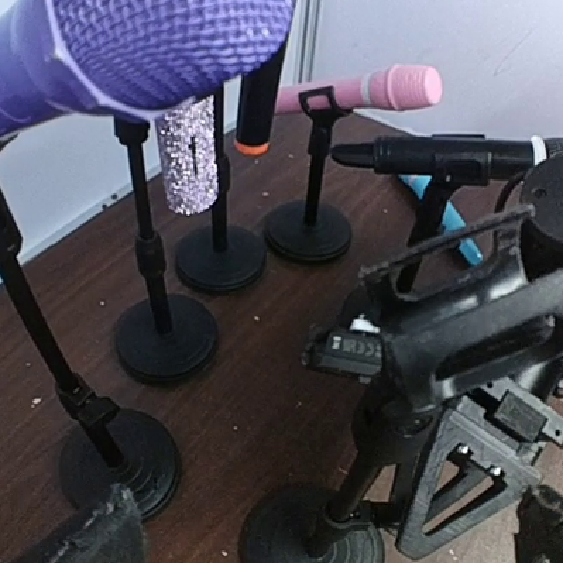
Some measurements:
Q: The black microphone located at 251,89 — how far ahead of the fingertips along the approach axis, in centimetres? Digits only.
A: 35.1
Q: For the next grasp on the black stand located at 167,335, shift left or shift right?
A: left
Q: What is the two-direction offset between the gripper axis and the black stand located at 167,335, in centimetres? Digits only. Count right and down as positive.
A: -16.4, 16.0
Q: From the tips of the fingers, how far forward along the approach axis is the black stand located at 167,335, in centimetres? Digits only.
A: 32.8
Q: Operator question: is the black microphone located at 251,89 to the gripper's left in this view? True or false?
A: True
